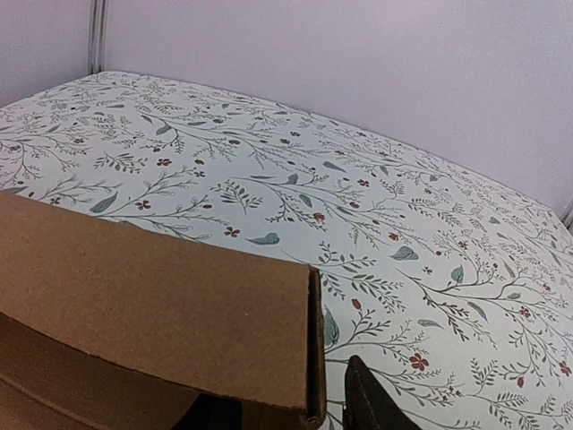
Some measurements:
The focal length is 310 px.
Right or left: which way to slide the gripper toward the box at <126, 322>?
Left, no doubt.

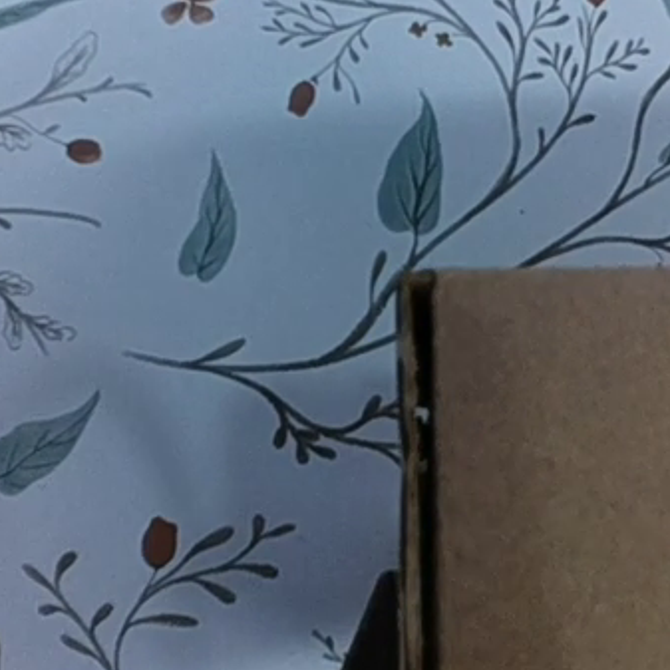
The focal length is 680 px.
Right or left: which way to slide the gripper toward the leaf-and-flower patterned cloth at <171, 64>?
Left, no doubt.

